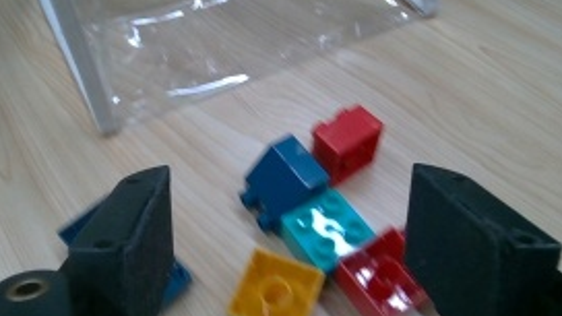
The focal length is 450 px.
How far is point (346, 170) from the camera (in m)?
0.234
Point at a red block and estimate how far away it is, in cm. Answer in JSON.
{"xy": [344, 137], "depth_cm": 22.0}
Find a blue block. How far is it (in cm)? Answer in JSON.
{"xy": [286, 178], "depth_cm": 21.2}
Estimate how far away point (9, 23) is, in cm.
33.8
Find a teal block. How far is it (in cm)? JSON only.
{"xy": [327, 232], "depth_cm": 20.5}
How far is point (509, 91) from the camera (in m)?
0.276
